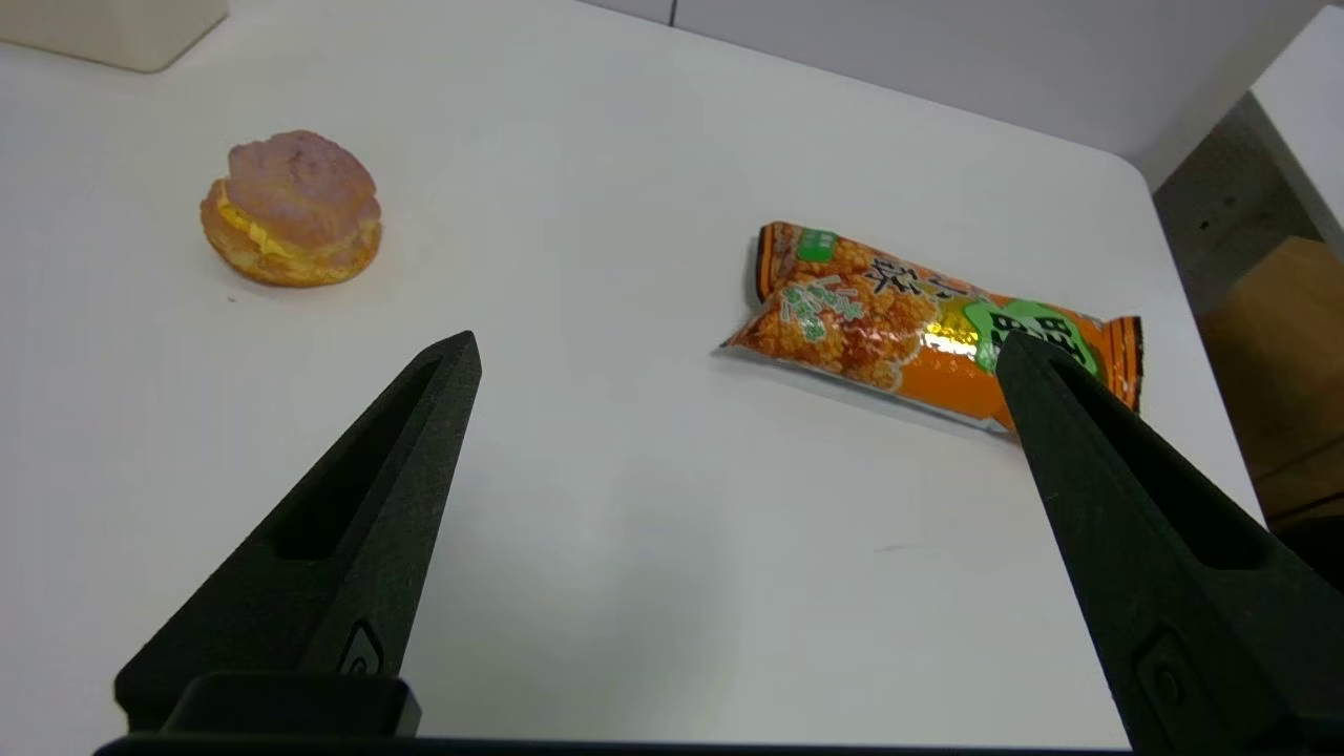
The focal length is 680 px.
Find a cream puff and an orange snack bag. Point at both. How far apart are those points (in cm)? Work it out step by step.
Cream puff: at (291, 208), depth ≈ 30.8 cm
Orange snack bag: at (925, 336), depth ≈ 32.9 cm
Difference across the image ≈ 30.1 cm
Depth difference = 32.9 − 30.8 = 2.1 cm
Distance = √(difference across the image² + depth difference²) = √(30.1² + 2.1²) = 30.2 cm
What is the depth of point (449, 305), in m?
0.350
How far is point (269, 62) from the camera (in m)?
0.430
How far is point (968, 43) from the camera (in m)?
0.512
